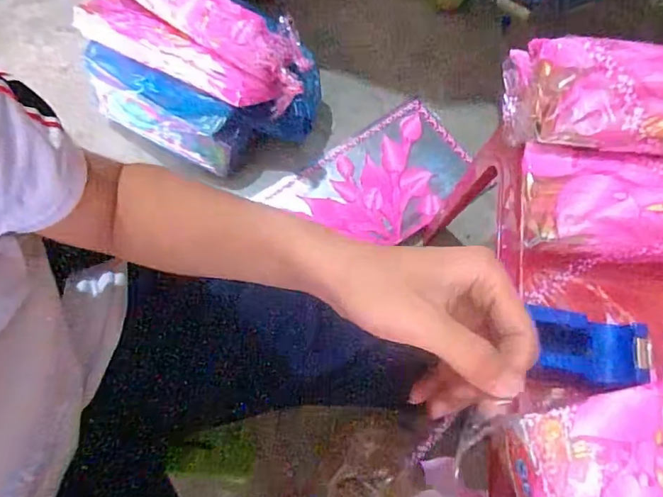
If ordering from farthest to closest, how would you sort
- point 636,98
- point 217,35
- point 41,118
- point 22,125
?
1. point 217,35
2. point 636,98
3. point 41,118
4. point 22,125

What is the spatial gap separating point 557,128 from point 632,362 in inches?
7.84

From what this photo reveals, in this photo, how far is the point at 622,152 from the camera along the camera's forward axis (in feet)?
1.390

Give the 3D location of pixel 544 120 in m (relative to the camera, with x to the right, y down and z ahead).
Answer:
(0.177, -0.107, 0.411)

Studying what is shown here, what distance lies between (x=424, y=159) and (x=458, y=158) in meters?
0.072

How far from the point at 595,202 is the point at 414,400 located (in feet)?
0.834

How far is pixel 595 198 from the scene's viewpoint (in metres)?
0.416

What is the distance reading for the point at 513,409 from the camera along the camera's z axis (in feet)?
1.221

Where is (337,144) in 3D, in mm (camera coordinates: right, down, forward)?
(13, -228, 1098)

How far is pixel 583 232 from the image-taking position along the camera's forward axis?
42.0 cm

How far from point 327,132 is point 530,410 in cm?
86.3

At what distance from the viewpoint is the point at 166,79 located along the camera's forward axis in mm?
943

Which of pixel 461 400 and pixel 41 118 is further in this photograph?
pixel 41 118

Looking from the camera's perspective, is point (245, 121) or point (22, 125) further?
point (245, 121)

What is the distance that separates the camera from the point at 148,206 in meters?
0.369

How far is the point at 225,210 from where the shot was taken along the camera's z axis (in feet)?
1.154

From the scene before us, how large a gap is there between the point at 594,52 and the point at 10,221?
1.455 ft

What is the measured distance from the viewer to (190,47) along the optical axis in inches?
36.29

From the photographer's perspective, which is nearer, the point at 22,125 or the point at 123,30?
the point at 22,125

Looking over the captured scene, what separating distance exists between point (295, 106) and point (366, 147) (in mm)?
179

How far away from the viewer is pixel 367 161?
105.1 cm

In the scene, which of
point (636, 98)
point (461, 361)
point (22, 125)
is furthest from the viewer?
point (636, 98)

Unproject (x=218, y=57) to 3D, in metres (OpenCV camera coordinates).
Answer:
(-0.204, -0.343, 0.912)
